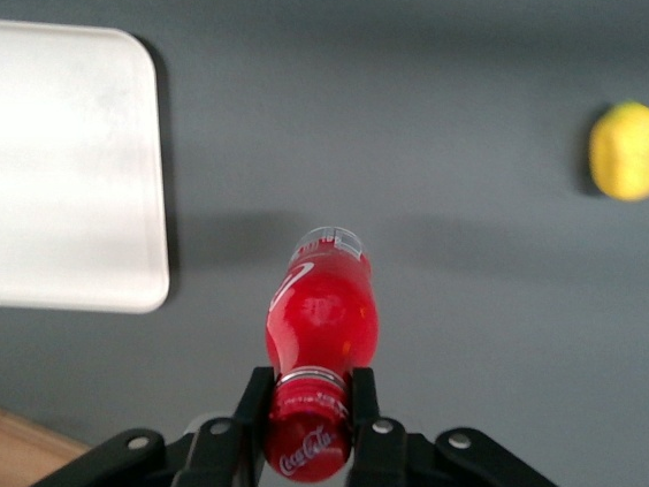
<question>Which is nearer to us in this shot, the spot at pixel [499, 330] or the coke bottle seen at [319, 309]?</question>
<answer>The closer one is the coke bottle seen at [319, 309].</answer>
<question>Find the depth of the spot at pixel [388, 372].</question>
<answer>Approximately 50 cm.</answer>
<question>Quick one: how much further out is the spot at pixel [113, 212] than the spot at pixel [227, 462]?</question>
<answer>By about 33 cm.</answer>
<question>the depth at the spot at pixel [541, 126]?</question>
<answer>40 cm from the camera.</answer>
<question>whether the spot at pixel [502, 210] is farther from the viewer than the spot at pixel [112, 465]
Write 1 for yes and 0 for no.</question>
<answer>1</answer>
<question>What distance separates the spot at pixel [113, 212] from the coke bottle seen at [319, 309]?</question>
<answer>About 33 cm, straight-line.</answer>
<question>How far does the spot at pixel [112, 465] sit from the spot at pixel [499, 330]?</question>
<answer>My estimate is 45 cm.</answer>
